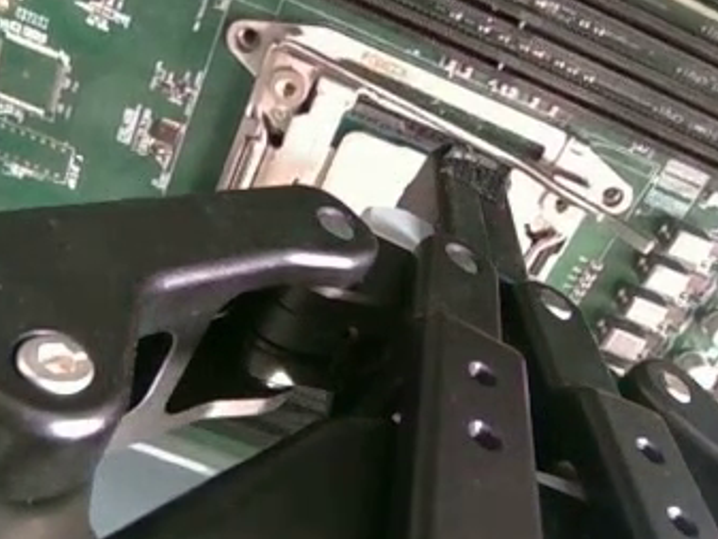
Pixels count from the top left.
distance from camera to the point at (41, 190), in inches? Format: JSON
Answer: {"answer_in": 8.4}
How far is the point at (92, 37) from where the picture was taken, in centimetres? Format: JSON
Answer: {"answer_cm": 19.4}
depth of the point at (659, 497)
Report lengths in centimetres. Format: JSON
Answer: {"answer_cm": 8.7}
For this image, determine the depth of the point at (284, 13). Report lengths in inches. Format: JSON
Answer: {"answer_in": 7.4}
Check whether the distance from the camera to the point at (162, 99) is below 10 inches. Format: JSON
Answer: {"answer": true}
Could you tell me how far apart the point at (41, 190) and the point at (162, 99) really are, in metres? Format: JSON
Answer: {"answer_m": 0.042}
